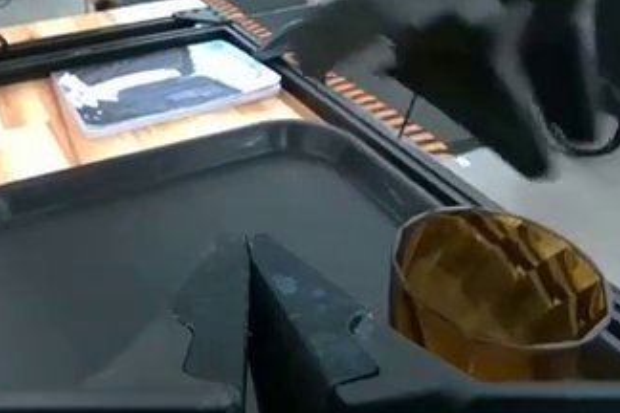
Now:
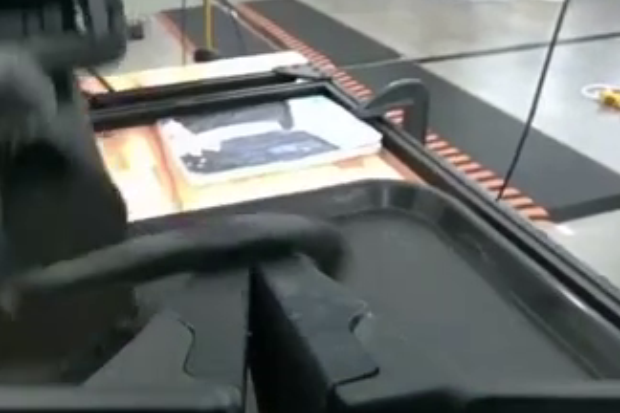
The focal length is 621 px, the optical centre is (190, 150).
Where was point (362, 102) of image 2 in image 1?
[261, 44]
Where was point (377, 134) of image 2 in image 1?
[277, 76]
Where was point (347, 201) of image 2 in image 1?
[250, 146]
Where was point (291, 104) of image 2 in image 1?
[191, 49]
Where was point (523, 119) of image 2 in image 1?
hidden
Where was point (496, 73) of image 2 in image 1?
hidden
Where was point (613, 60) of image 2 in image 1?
out of view
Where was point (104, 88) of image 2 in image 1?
out of view
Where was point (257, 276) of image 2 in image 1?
on the gripper
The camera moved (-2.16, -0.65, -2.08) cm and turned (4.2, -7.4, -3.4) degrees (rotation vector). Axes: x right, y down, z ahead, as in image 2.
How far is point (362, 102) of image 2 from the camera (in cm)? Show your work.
Same point in image 1: (261, 44)
Lens distortion: small
With the camera's turn undone = (261, 44) rotated by (-4.2, 7.4, 3.4) degrees = (348, 95)
Parallax in x = 348 - 362 = -14 px
Pixels from centre = 348 - 190 = 158 px
Depth = (focal length * move right - pixels from centre * move ahead) / parallax = (621 * (-2.16) - 158 * (-2.08)) / (-14) = (-1341.36 - (-328.64)) / (-14) = -1012.72 / (-14) = 72.3 cm
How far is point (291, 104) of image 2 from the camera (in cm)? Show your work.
Same point in image 1: (191, 49)
Lens distortion: small
With the camera's turn undone = (191, 49) rotated by (-4.2, 7.4, 3.4) degrees = (276, 97)
Parallax in x = 276 - 291 = -15 px
Pixels from centre = 276 - 190 = 86 px
Depth = (focal length * move right - pixels from centre * move ahead) / parallax = (621 * (-2.16) - 86 * (-2.08)) / (-15) = (-1341.36 - (-178.88)) / (-15) = -1162.48 / (-15) = 77.5 cm
